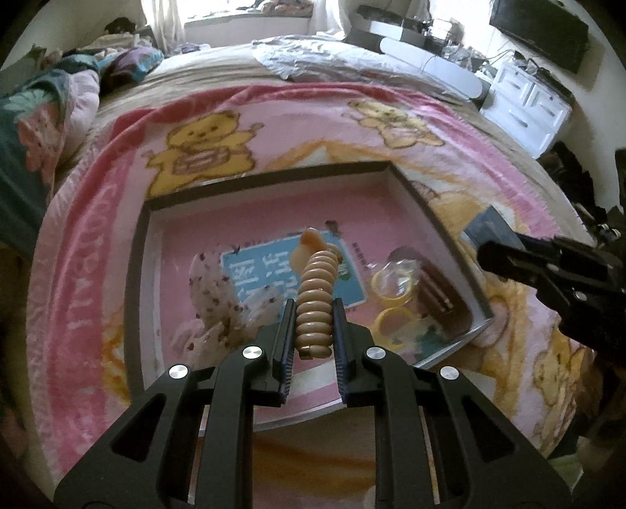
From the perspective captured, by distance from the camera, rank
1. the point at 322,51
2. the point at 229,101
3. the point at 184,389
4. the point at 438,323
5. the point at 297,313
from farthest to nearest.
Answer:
the point at 322,51, the point at 229,101, the point at 438,323, the point at 297,313, the point at 184,389

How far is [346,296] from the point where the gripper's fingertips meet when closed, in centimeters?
8.6

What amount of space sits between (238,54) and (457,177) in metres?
1.063

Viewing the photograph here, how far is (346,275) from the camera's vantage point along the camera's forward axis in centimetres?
22.2

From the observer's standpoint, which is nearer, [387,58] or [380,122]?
[380,122]

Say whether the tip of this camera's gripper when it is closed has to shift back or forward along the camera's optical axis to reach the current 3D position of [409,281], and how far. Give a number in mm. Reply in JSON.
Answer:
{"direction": "forward", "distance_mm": 64}

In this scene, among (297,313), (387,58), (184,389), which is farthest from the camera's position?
(387,58)

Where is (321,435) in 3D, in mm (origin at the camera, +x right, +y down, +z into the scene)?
(7, 141, 143)

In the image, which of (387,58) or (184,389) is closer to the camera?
(184,389)

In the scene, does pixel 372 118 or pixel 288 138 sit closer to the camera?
pixel 288 138

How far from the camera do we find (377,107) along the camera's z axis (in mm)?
467

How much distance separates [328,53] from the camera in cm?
83.5

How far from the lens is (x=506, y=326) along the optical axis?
20.3cm

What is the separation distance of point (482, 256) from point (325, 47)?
136.0 centimetres

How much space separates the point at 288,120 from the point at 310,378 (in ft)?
1.306

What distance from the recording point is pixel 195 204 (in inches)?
9.40

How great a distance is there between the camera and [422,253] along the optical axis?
24.6 cm

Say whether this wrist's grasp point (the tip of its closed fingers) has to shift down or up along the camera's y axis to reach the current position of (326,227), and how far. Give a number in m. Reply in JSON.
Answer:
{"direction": "up", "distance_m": 0.058}

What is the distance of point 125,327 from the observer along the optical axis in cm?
13.8

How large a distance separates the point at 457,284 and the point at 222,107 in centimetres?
48.8

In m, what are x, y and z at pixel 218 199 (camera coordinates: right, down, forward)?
(-0.103, -0.055, 0.246)

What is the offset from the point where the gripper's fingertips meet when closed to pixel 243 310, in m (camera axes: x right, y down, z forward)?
(-0.049, 0.008, 0.031)

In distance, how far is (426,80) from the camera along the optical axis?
28.98 inches

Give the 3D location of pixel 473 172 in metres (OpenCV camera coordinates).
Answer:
(0.308, -0.147, 0.368)

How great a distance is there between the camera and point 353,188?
288 mm

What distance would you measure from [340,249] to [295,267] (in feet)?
0.313

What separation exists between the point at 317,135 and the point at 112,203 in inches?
13.23
